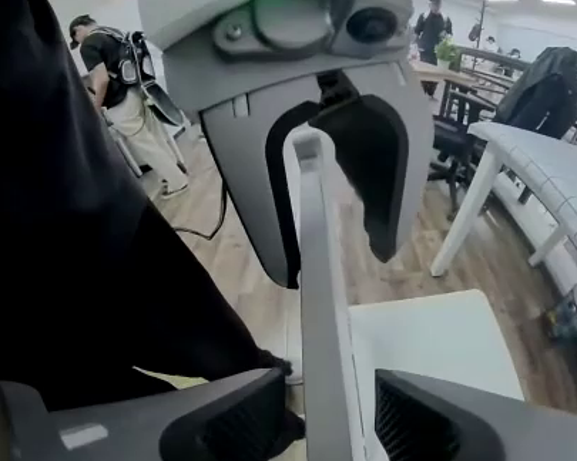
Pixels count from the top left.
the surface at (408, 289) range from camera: 89 cm.
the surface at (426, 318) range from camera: 42 cm.
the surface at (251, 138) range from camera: 10 cm.
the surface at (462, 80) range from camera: 117 cm.
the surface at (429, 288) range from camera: 87 cm.
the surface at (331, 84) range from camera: 11 cm.
